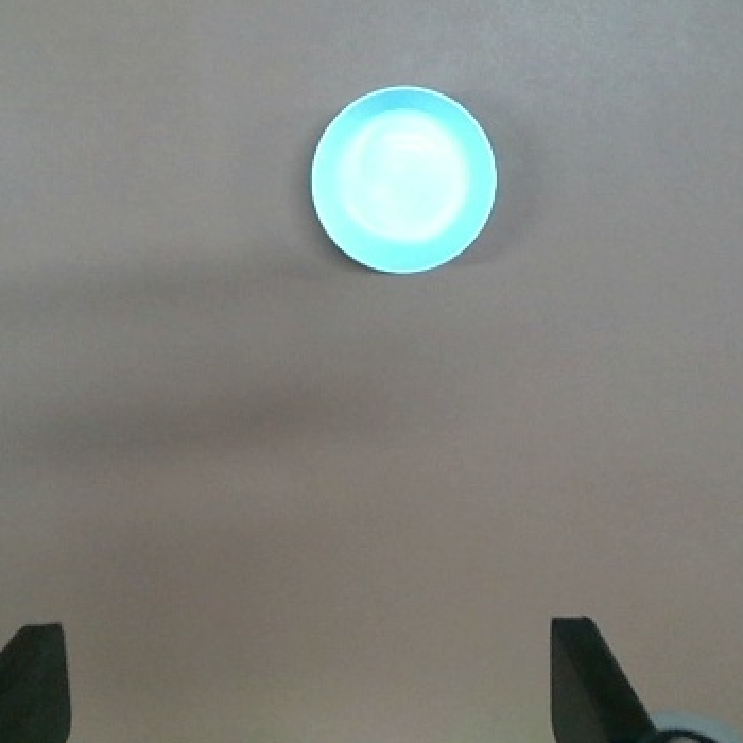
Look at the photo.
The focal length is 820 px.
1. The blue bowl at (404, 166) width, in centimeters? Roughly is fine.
About 12 cm across.
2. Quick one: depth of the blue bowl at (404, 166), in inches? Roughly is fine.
Depth: 22 in.
